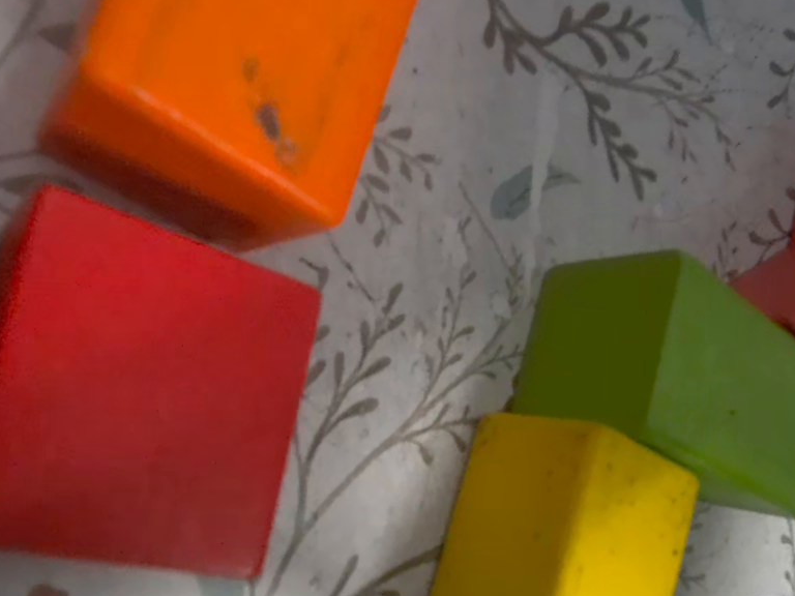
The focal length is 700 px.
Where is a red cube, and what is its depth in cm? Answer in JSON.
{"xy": [133, 383], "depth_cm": 6.5}
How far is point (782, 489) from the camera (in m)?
0.13
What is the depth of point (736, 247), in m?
0.17
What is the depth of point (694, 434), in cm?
11.4
